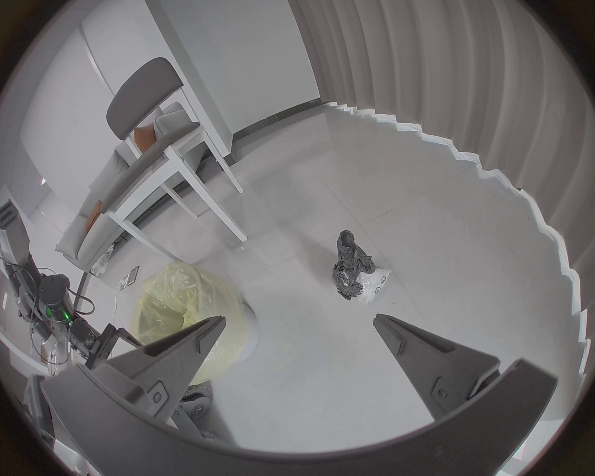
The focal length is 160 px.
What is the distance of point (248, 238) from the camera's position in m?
0.66

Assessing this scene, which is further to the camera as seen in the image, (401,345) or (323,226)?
(323,226)

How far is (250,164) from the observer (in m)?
1.10

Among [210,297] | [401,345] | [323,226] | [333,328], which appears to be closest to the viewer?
[401,345]

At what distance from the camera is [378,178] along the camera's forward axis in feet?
2.07

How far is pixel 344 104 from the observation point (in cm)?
143.3

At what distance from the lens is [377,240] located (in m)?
0.48

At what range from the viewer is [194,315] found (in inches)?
8.72

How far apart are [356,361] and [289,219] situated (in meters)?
0.53

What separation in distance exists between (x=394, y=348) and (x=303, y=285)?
1.369 ft

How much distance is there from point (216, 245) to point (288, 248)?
0.38 meters

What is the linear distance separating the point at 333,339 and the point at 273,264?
304 millimetres

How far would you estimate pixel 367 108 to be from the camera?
1.08 meters

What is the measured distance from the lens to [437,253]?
385 mm

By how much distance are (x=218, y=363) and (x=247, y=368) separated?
214 mm

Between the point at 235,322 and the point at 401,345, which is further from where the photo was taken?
the point at 235,322

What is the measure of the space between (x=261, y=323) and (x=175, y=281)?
10.81 inches

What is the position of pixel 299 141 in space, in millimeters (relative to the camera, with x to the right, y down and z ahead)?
(20, -717, 1082)

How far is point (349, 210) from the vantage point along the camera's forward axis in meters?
0.58

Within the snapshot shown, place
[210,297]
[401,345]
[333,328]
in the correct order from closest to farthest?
[401,345] → [210,297] → [333,328]

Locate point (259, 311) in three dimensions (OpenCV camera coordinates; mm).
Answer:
(-117, 227, 469)

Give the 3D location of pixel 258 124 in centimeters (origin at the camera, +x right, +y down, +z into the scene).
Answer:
(-45.3, -134.7, 162.2)

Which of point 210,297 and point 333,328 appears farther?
point 333,328
